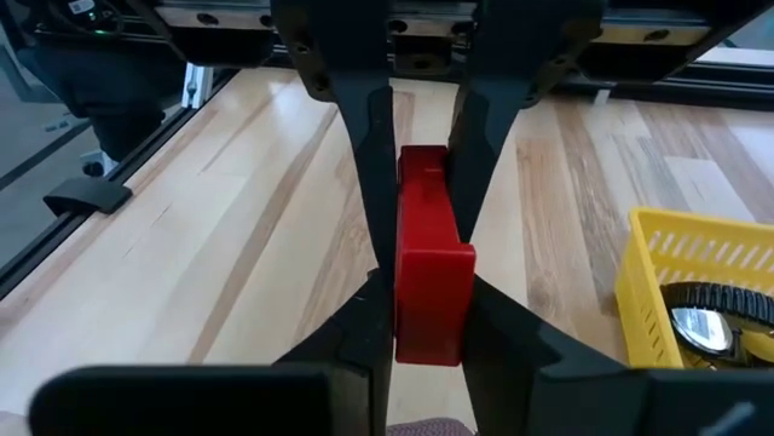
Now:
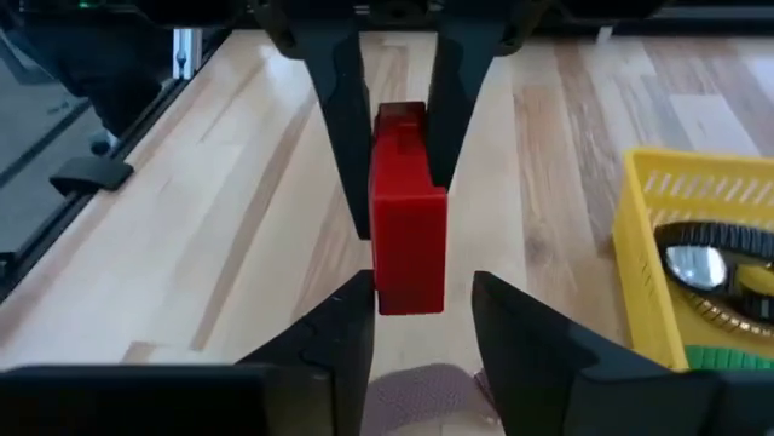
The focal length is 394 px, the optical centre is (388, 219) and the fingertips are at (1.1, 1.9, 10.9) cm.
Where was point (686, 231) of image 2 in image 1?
[691, 292]
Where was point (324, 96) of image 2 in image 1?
[357, 140]
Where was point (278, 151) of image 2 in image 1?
[281, 187]
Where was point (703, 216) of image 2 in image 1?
[704, 278]
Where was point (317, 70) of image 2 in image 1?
[350, 115]
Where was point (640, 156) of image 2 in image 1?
[644, 215]
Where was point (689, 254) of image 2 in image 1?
[695, 316]
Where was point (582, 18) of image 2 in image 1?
[595, 80]
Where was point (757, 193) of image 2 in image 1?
[757, 258]
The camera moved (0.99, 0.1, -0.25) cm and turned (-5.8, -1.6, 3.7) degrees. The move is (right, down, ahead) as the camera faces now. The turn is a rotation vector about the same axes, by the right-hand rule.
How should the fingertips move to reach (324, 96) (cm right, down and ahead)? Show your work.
Same point in image 1: (357, 140)
Lens distortion: small
Corrected for the turn = (357, 140) rotated by (5.8, 1.6, -3.7) degrees = (361, 100)
Disparity in x = 361 - 324 = 37 px
Pixels from centre = 361 - 388 = -27 px
Depth = (focal length * move right - pixels from centre * move ahead) / disparity = (394 * 0.99 - (-27) * (-0.25)) / 37 = (390.06 - 6.75) / 37 = 383.31 / 37 = 10.4 cm
Right of the camera = (x - centre x) * depth / focal length = (324 - 388) * 10.4 / 394 = -1.7 cm
Down from the camera = (y - centre y) * depth / focal length = (96 - 219) * 10.4 / 394 = -3.2 cm
Offset = (right, down, depth) - fingertips = (-1.7, -3.2, 10.4) - (1.1, 1.9, 10.9) = (-2.8, -5.1, -0.5) cm
Between the fingers? no
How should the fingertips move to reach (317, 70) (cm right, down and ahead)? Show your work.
Same point in image 1: (350, 115)
Lens distortion: small
Corrected for the turn = (350, 115) rotated by (5.8, 1.6, -3.7) degrees = (352, 74)
Disparity in x = 352 - 317 = 35 px
Pixels from centre = 352 - 388 = -36 px
Depth = (focal length * move right - pixels from centre * move ahead) / disparity = (394 * 0.99 - (-36) * (-0.25)) / 35 = (390.06 - 9) / 35 = 381.06 / 35 = 10.9 cm
Right of the camera = (x - centre x) * depth / focal length = (317 - 388) * 10.9 / 394 = -2.0 cm
Down from the camera = (y - centre y) * depth / focal length = (70 - 219) * 10.9 / 394 = -4.1 cm
Offset = (right, down, depth) - fingertips = (-2.0, -4.1, 10.9) - (1.1, 1.9, 10.9) = (-3.1, -6.0, 0.0) cm
Between the fingers? no
